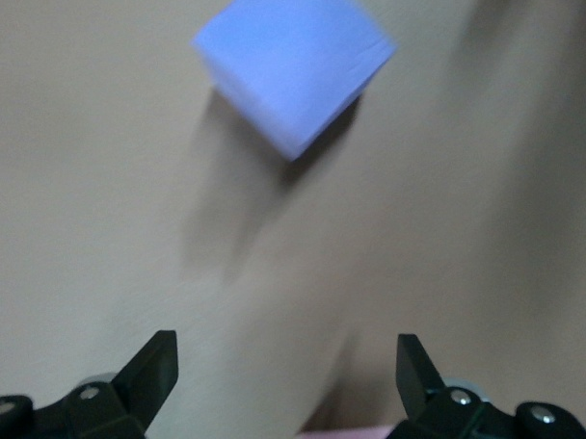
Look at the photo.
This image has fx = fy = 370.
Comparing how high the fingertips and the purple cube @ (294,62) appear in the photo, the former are lower.
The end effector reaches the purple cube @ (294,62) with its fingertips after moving 0 cm to the right, 12 cm up and 0 cm back.
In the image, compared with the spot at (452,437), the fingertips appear higher.
